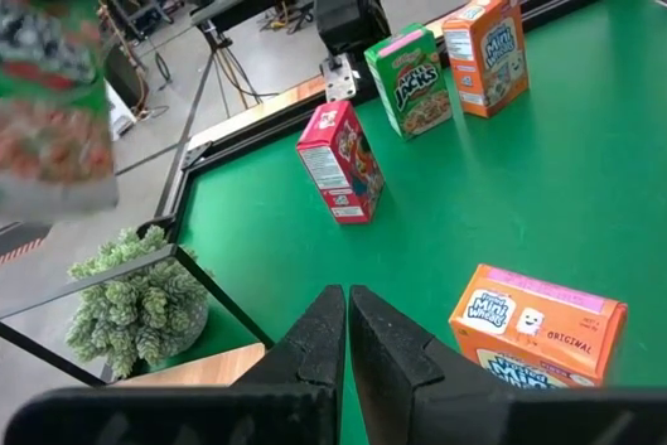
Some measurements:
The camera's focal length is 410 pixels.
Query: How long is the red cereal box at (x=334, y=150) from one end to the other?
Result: 5.3 inches.
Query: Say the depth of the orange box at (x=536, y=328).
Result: 7.7 inches.
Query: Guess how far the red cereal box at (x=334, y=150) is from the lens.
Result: 15.9 inches.
